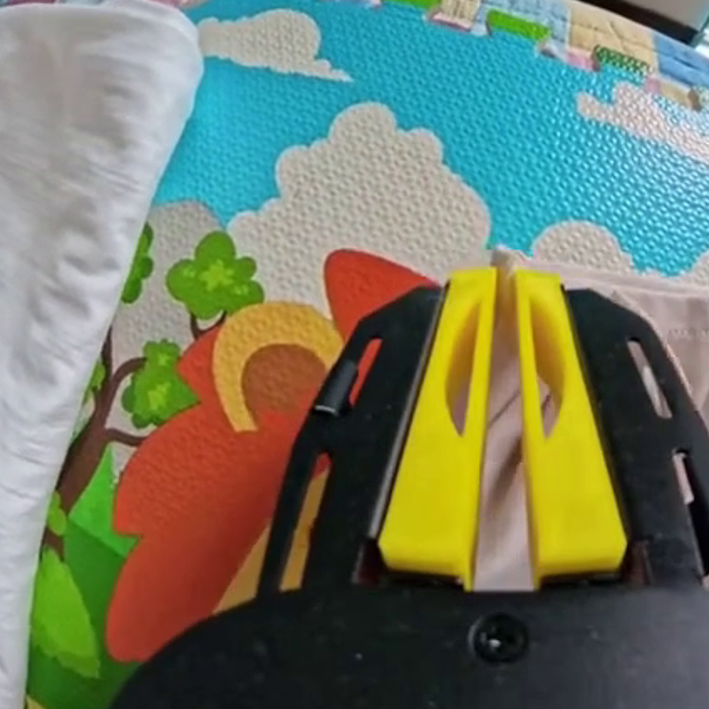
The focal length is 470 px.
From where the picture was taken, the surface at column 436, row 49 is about 24.2 cm away.
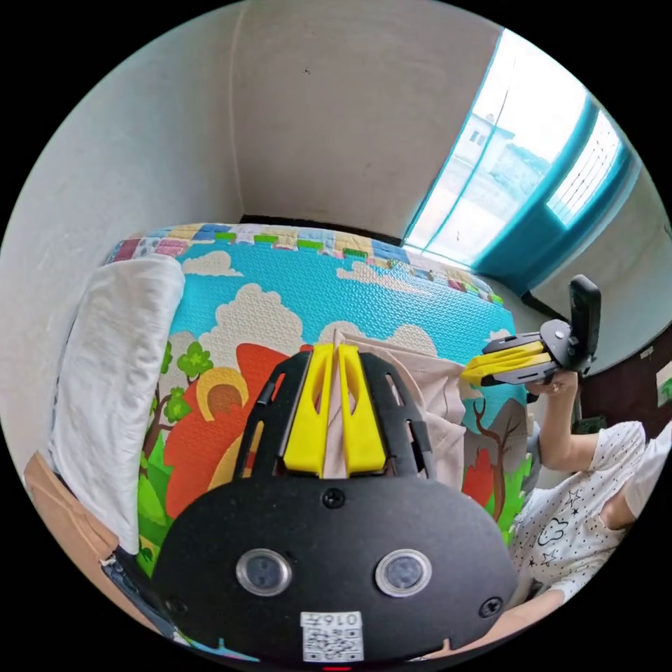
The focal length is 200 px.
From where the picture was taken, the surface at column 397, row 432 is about 6.9 cm away.
